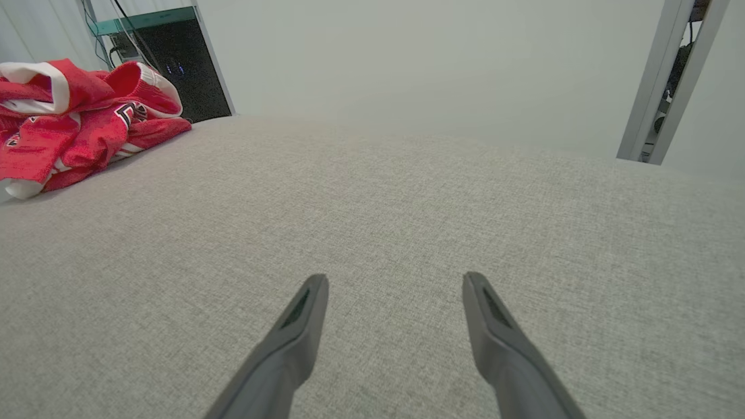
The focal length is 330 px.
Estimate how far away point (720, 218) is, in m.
0.202
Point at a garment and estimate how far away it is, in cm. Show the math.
Position in the image: (67, 115)
Endpoints: (70, 60), (77, 182)
Size in pixels = √((77 - 70)² + (182 - 60)²) = 122 px
Real size ≈ 12.1 cm
Distance from the camera = focal length · real size / size in pixels = 330 · 12.1 / 122 = 32.7 cm
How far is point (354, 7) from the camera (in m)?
0.616
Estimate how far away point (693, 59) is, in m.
0.429
